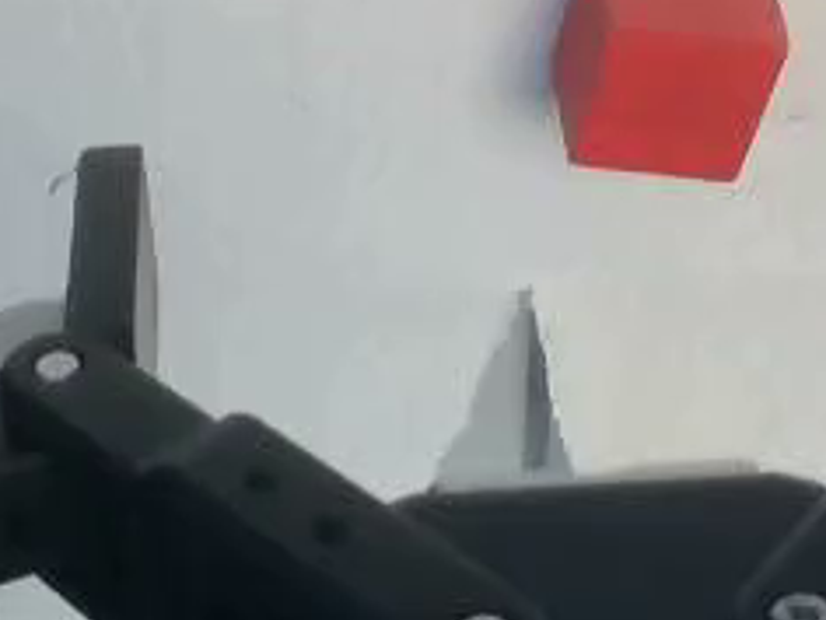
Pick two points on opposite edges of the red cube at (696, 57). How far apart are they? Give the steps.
True span ≈ 6.4 cm
Edges: (559, 41), (778, 68)
Apparent span = √((778 - 559)² + (68 - 41)²) = 221 px
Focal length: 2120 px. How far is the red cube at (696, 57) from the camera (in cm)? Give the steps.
Depth = focal length × true span / apparent span = 2120 × 6.4 / 221 = 61.4 cm
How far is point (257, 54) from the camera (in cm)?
63.0
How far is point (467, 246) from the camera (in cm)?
68.4
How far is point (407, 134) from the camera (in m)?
0.652
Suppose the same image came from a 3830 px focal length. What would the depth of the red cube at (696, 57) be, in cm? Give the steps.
Depth = focal length × true span / apparent span = 3830 × 6.4 / 221 = 110.9 cm
